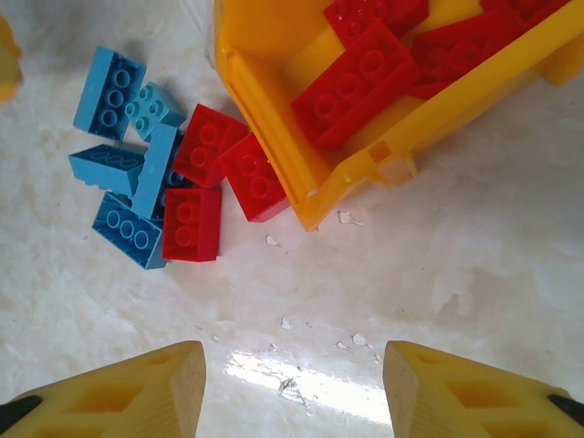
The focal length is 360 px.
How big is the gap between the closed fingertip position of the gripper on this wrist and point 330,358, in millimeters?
135

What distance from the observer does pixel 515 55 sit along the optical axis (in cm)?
11.8

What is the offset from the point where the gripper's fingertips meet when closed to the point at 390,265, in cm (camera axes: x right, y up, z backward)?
(5.6, 1.1, -11.3)

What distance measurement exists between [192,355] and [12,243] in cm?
36.6

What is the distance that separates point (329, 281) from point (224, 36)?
0.151 meters

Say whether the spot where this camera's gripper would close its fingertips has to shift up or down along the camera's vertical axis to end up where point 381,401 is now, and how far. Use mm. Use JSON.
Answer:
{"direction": "down", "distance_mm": 67}

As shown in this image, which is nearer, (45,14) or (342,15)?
(342,15)

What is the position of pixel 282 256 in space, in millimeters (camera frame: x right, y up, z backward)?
(-6, -22, -234)

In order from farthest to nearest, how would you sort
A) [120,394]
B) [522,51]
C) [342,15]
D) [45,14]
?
1. [45,14]
2. [342,15]
3. [522,51]
4. [120,394]

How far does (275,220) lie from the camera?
0.237m

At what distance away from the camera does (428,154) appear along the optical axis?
0.657ft

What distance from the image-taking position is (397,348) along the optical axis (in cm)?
8.4

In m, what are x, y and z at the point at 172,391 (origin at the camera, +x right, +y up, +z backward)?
(-0.023, -0.033, -0.070)

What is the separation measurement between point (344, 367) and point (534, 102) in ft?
0.582

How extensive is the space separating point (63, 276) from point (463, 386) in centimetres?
34.3

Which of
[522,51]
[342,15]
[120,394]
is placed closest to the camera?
[120,394]

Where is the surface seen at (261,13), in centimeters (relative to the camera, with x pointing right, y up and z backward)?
(-1.6, 11.1, -18.9)

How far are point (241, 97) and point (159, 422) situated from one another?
0.602ft

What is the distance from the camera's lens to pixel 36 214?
335 millimetres

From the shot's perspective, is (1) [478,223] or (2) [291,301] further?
(2) [291,301]

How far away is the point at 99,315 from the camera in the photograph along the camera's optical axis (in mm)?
298

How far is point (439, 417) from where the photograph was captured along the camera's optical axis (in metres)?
0.061

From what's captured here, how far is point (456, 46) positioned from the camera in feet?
0.572

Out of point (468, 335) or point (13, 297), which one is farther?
point (13, 297)

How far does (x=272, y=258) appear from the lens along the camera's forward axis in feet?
0.775

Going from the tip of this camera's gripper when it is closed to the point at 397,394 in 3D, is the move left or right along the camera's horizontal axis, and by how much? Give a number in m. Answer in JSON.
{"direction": "right", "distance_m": 0.024}

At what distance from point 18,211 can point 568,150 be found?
43.9cm
